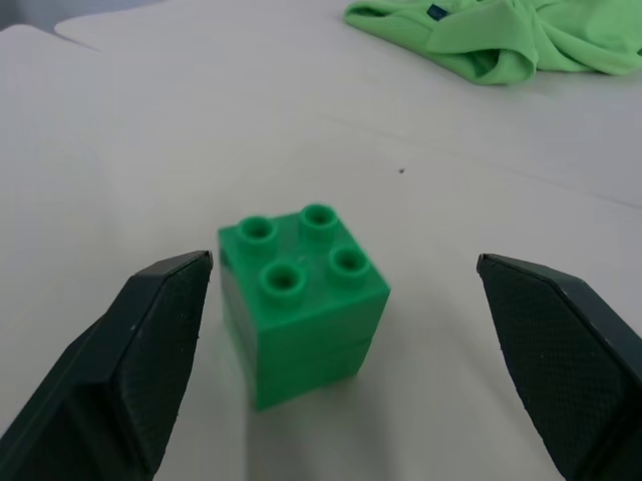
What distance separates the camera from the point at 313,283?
0.090 metres

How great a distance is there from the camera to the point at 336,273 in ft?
0.286

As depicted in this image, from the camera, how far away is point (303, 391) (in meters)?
0.108

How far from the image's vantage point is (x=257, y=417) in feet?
0.335

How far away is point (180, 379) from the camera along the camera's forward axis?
76 mm

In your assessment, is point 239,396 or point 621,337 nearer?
point 621,337

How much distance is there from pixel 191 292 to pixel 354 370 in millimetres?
52

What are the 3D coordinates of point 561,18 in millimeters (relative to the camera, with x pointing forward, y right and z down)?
(353, 217, -203)

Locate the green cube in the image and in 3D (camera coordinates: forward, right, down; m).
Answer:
(302,302), at (0.086, -0.004, 0.013)

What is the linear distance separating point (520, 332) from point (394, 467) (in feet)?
0.148

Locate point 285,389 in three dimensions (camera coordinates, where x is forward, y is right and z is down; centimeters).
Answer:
(10.2, -0.9, 3.8)

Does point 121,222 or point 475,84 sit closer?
point 121,222

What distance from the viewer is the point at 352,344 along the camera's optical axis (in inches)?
3.95

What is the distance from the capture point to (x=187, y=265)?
86mm

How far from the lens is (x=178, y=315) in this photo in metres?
0.077

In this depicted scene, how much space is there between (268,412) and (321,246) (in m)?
0.047

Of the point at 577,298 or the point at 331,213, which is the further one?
the point at 331,213
